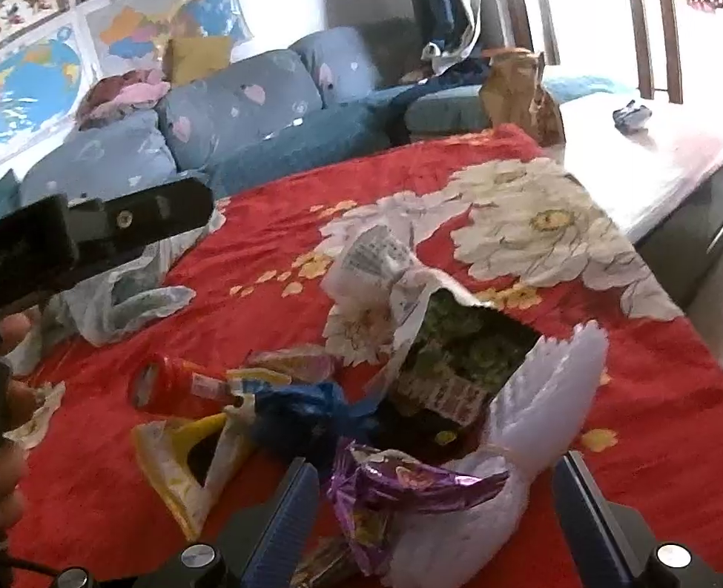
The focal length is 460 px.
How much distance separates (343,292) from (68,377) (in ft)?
1.153

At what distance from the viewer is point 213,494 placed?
22.8cm

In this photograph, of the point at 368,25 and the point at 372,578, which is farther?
the point at 368,25

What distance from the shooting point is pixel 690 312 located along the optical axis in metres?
0.997

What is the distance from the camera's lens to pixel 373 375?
28.2cm

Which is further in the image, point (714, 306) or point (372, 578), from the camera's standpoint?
point (714, 306)

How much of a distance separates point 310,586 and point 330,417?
8.3 centimetres

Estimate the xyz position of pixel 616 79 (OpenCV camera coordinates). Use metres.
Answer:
(1.233, -1.154, 1.898)

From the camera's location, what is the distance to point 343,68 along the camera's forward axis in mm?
2755

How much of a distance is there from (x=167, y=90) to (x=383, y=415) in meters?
2.872

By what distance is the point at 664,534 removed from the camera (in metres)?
0.135

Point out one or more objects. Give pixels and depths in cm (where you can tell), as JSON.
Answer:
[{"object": "green snack packet", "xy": [468, 353], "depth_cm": 20.4}, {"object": "pale plastic bag", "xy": [505, 464]}, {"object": "purple foil wrapper", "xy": [408, 486], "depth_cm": 14.2}]

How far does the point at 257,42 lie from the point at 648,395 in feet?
10.627

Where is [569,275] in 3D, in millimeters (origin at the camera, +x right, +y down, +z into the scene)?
(149, -16, 309)

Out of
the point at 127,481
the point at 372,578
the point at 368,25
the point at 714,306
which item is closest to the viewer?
the point at 372,578

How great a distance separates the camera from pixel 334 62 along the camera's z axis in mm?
2735

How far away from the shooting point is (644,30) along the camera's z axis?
5.721 feet

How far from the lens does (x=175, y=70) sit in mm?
2472
